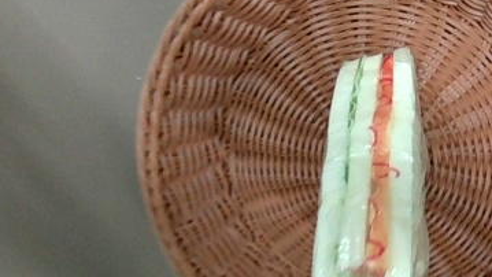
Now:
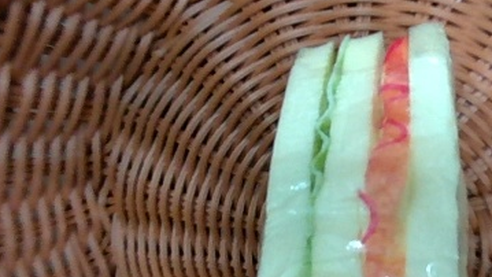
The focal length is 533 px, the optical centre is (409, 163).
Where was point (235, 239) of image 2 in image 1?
[298, 162]
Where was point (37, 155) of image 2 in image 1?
[193, 120]
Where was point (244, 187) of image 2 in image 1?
[302, 132]
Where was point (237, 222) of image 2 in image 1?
[299, 153]
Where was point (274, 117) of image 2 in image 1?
[316, 92]
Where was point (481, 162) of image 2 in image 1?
[430, 111]
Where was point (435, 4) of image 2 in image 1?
[400, 26]
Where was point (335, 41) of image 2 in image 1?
[347, 49]
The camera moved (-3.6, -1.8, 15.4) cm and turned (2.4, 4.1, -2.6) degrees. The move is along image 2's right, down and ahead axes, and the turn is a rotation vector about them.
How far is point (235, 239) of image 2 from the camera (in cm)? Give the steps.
In image 1: (298, 162)
Lens distortion: small
Without the rotation = (298, 162) rotated by (-2.4, -4.1, 2.6) degrees = (257, 179)
Parallax in y = 179 - 239 = -60 px
Pixels from centre = 179 - 163 = 16 px
Depth = (focal length × move down - pixels from centre × move ahead) / parallax = (533 × (-1.8) - 16 × 15.4) / (-60) = (-959.4 - 246.4) / (-60) = -1205.8 / (-60) = 20.1 cm
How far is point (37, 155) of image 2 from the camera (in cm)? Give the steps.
In image 1: (193, 120)
Lens distortion: small
Without the rotation = (193, 120) rotated by (-2.4, -4.1, 2.6) degrees = (150, 130)
Parallax in x = 150 - 37 = 113 px
Pixels from centre = 150 - 409 = -259 px
Depth = (focal length × move right - pixels from centre × move ahead) / parallax = (533 × (-3.6) - (-259) × 15.4) / 113 = (-1918.8 - (-3988.6)) / 113 = 2069.8 / 113 = 18.3 cm
